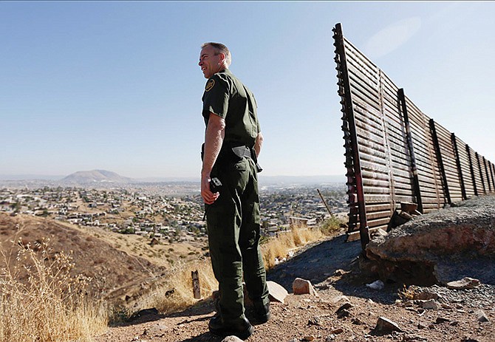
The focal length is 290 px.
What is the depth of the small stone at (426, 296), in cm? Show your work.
Edge pixels: (414, 295), (438, 295)
True size: about 23.4 cm
Apparent size = 438 - 414 = 24 px
Depth = focal length * true size / apparent size = 290 * 23.4 / 24 = 282.8 cm
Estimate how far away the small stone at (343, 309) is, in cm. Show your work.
Edge pixels: (337, 317), (353, 305)
True size: about 17.2 cm
Apparent size = sqrt((353 - 337)^2 + (317 - 305)^2) = 20 px
Depth = focal length * true size / apparent size = 290 * 17.2 / 20 = 249.4 cm
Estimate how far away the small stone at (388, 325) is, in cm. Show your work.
Edge pixels: (376, 323), (402, 330)
True size: about 19.5 cm
Apparent size = sqrt((402 - 376)^2 + (330 - 323)^2) = 27 px
Depth = focal length * true size / apparent size = 290 * 19.5 / 27 = 209.4 cm
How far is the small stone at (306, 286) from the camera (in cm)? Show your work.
Edge pixels: (292, 290), (316, 291)
True size: about 28.1 cm
Apparent size = sqrt((316 - 292)^2 + (291 - 290)^2) = 24 px
Depth = focal length * true size / apparent size = 290 * 28.1 / 24 = 339.5 cm
